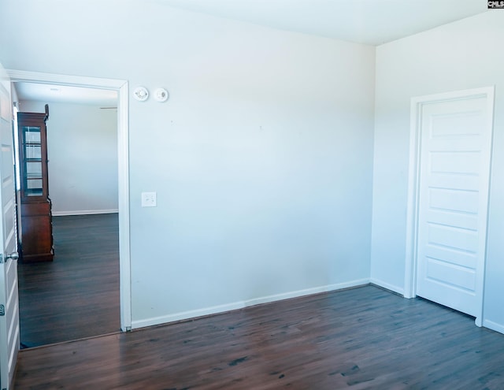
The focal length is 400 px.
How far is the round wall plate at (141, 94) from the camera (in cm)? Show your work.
Edge pixels: (133, 94), (148, 94)
Physical size ≈ 12.9 cm
Size in the image = 148 - 133 = 15 px
Depth = focal length · physical size / size in the image = 400 · 12.9 / 15 = 344.0 cm
